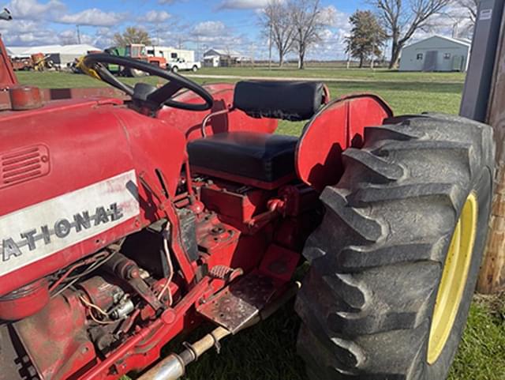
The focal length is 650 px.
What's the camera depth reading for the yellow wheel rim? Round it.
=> 2.7 metres
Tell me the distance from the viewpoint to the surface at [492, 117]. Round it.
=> 2.9 metres
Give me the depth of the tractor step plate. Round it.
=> 2.5 metres
